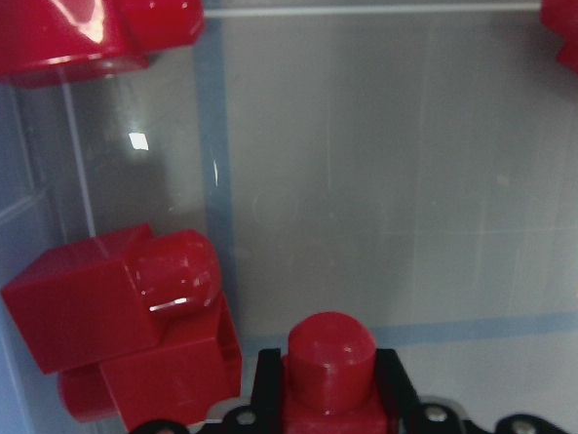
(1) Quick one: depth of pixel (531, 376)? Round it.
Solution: approx. 20 centimetres
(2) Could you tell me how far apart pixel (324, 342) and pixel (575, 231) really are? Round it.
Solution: approx. 12 centimetres
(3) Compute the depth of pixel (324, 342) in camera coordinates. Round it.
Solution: approx. 13 centimetres
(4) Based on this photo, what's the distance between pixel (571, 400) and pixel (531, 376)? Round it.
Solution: approx. 3 centimetres
